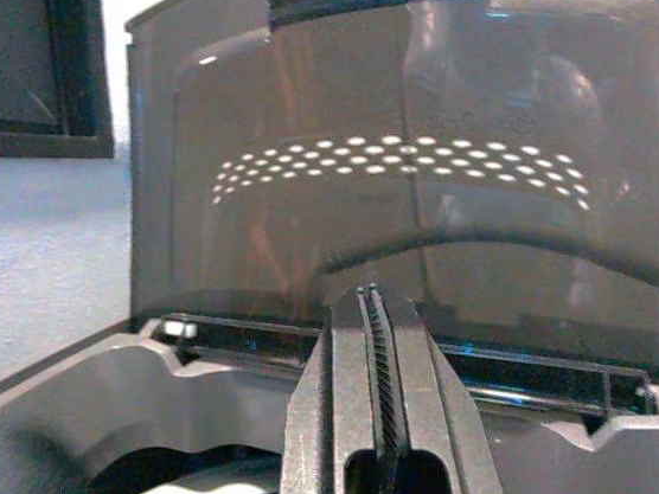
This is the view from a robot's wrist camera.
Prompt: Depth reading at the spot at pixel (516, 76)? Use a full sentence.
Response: The z-distance from the camera to the spot at pixel (516, 76) is 299 millimetres.

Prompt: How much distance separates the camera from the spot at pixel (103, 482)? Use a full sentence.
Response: The z-distance from the camera to the spot at pixel (103, 482) is 362 millimetres.

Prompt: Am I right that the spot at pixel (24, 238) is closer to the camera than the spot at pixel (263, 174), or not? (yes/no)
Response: no

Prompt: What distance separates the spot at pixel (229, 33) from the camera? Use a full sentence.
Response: Measured from the camera, the spot at pixel (229, 33) is 360 millimetres away.

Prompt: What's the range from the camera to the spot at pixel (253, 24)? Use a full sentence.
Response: The scene depth at the spot at pixel (253, 24) is 352 millimetres.

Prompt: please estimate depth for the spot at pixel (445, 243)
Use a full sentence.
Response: The spot at pixel (445, 243) lies at roughly 334 millimetres from the camera.

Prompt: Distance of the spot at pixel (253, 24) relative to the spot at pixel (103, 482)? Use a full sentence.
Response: The spot at pixel (103, 482) and the spot at pixel (253, 24) are 367 millimetres apart.

